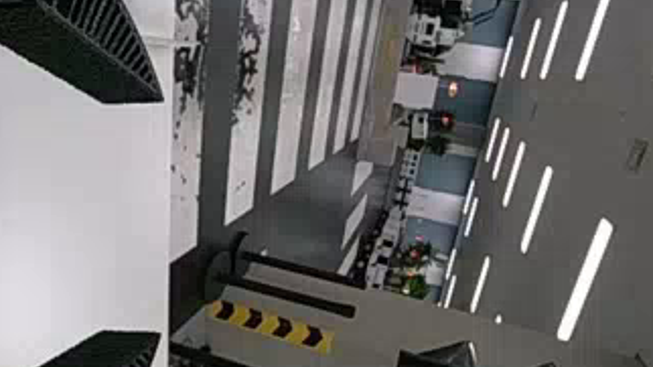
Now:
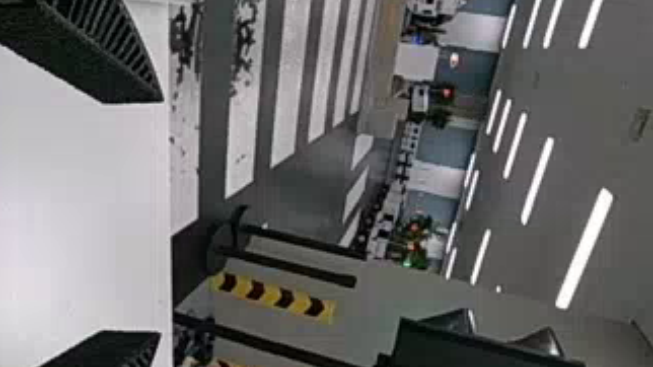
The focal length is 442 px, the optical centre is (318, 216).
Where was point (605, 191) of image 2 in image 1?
[604, 221]
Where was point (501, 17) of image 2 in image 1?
[499, 48]
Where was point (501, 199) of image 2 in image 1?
[501, 227]
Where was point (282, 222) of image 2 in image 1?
[281, 248]
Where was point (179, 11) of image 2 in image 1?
[184, 43]
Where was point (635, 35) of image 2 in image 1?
[631, 69]
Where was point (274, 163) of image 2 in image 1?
[275, 189]
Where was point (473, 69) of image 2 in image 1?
[471, 98]
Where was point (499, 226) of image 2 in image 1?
[499, 253]
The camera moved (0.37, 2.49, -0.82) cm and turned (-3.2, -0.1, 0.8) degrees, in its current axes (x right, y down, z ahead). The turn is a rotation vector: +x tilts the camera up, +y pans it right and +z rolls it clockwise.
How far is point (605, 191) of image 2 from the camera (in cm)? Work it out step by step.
In image 1: (604, 221)
Lens distortion: small
With the camera's turn undone = (604, 221) rotated by (3.2, 0.1, -0.8) degrees = (605, 192)
Parallax in y = 192 - 191 = 1 px, too small to triangulate
Estimated depth ≈ 377.8 cm
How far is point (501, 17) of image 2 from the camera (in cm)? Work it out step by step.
In image 1: (499, 48)
Lens distortion: small
With the camera's turn undone = (499, 48) rotated by (3.2, 0.1, -0.8) degrees = (502, 16)
Parallax in x = 502 - 501 = 1 px, too small to triangulate
Estimated depth ≈ 1300.4 cm
